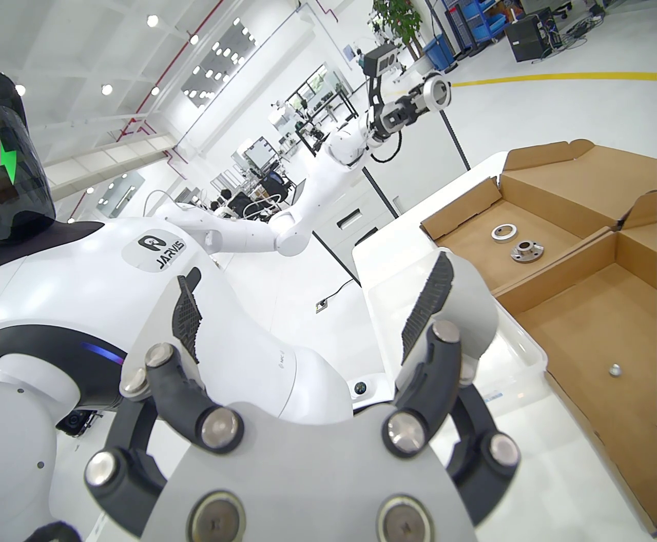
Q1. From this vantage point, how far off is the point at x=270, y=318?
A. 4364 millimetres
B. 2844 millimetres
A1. B

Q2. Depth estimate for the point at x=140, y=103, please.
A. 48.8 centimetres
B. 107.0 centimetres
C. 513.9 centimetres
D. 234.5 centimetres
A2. C

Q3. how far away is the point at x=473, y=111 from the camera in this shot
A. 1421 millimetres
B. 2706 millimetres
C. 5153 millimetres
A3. B

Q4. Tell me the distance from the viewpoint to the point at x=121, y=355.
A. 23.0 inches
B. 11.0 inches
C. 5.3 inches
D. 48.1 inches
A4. B

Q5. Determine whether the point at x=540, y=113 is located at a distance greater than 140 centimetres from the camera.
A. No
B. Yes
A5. B

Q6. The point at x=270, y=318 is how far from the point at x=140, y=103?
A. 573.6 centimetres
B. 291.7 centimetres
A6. A

